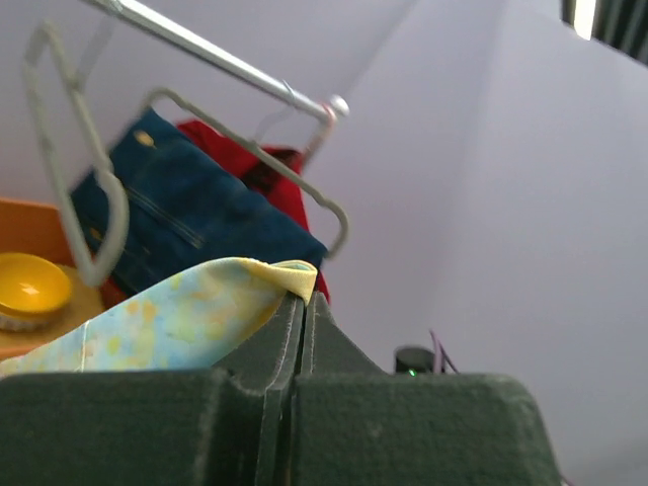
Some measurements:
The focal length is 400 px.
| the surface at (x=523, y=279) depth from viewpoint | 806 millimeters. |
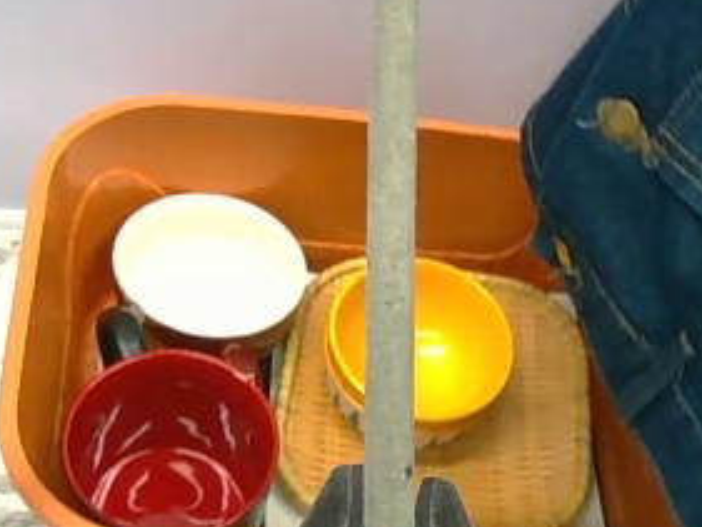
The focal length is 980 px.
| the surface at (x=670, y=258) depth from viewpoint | 390 millimeters. |
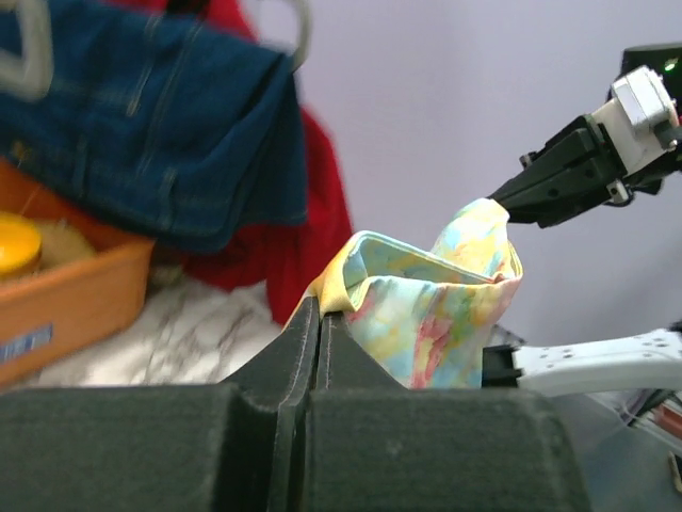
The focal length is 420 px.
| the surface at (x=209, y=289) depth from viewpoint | 729 millimeters. |
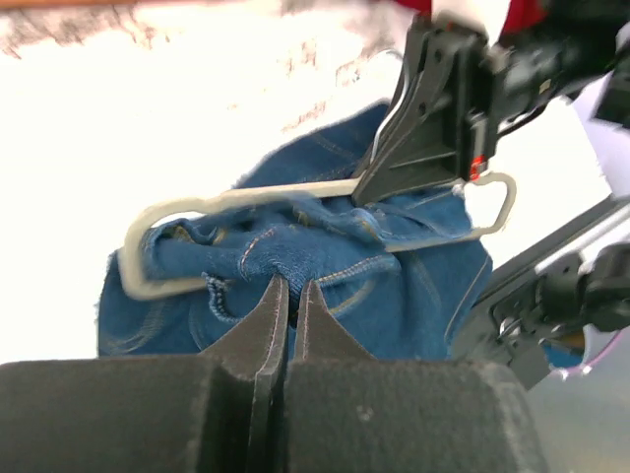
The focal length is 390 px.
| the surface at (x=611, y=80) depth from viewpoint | 245 millimeters. |
